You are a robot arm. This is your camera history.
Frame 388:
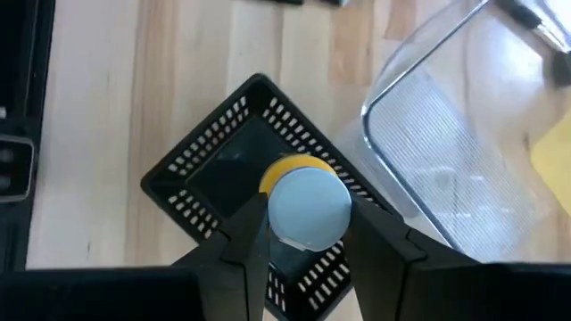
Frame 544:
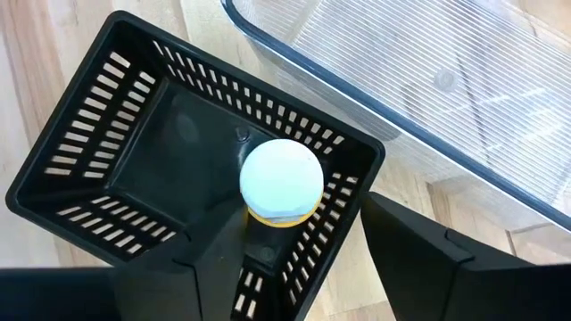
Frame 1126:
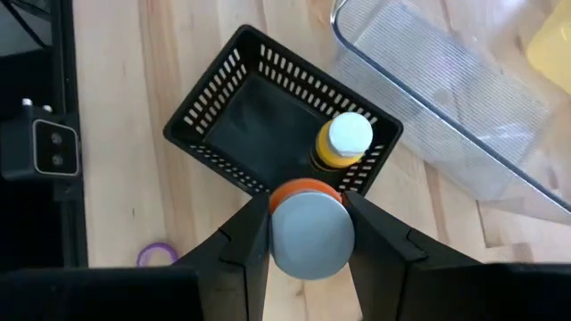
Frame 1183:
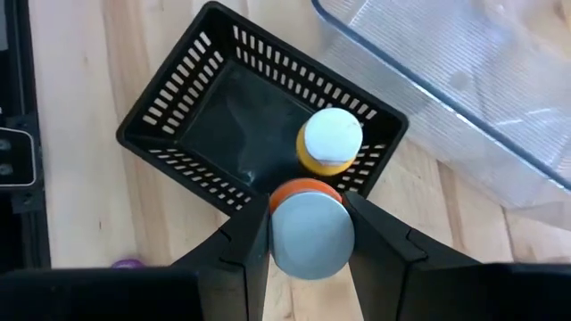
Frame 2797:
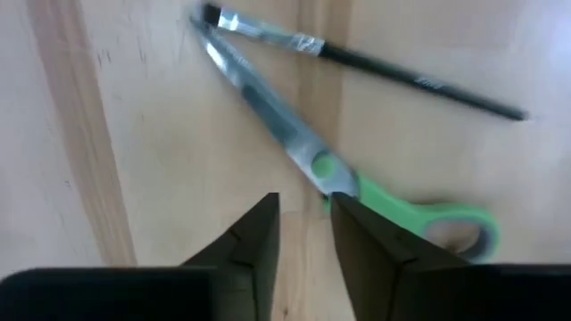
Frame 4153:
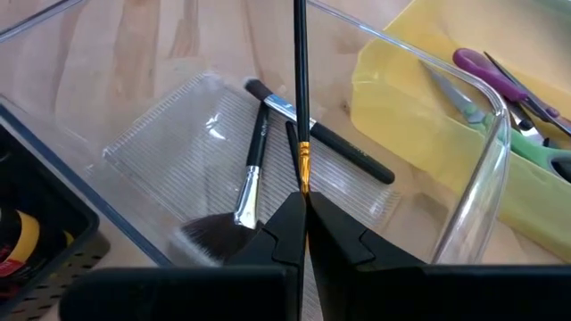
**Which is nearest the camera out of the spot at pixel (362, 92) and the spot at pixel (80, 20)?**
spot at pixel (362, 92)

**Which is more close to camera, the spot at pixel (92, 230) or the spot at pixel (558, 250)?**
spot at pixel (92, 230)

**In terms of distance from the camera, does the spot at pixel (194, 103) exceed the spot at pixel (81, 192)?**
yes

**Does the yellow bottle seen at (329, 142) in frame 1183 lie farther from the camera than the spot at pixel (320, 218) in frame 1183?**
yes

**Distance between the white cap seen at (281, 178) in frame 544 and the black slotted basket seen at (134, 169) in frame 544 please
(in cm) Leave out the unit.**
13.7

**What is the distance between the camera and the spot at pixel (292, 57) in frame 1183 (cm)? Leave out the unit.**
19.3

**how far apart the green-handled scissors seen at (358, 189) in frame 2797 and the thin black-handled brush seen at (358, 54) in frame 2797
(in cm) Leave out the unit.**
6.1

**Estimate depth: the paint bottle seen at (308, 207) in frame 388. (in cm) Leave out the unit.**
9.2

